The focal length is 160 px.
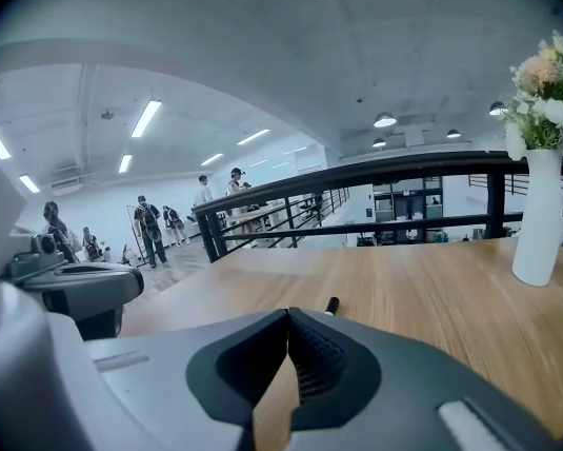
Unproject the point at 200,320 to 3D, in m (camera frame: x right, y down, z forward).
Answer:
(-0.174, 0.199, 0.287)

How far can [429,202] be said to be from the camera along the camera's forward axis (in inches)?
181.29

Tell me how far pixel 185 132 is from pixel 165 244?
3.696 metres

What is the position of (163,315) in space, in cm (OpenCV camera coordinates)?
(-29.7, 22.0, 31.5)

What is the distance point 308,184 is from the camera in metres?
0.605

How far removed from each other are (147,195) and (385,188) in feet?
28.483

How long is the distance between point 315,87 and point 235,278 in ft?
12.241

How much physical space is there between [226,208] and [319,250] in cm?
60.6

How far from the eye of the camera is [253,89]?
1.531m

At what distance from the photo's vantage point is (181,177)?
5238 mm

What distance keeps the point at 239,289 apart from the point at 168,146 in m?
5.397

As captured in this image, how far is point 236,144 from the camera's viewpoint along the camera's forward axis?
16.521ft

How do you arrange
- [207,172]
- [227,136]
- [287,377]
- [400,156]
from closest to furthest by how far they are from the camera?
1. [287,377]
2. [400,156]
3. [227,136]
4. [207,172]

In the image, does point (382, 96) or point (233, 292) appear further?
point (382, 96)

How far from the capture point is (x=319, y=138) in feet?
11.767

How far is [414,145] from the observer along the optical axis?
398.9 centimetres

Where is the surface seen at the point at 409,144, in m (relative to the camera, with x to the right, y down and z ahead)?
(4.193, -2.720, 4.044)

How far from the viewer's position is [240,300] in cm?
33.6

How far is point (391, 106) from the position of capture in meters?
3.146

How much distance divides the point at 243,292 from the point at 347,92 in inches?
166.45

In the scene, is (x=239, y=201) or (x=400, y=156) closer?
(x=400, y=156)

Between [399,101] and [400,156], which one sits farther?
[399,101]

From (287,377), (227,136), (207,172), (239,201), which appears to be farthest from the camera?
(207,172)
